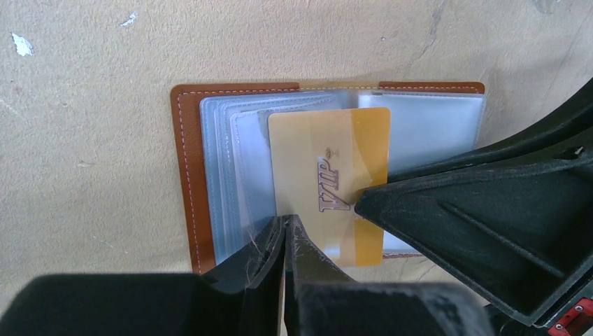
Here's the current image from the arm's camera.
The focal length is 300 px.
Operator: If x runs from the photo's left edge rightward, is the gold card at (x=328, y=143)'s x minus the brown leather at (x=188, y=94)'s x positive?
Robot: yes
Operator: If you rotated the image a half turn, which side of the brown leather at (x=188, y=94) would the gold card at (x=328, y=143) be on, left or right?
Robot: left
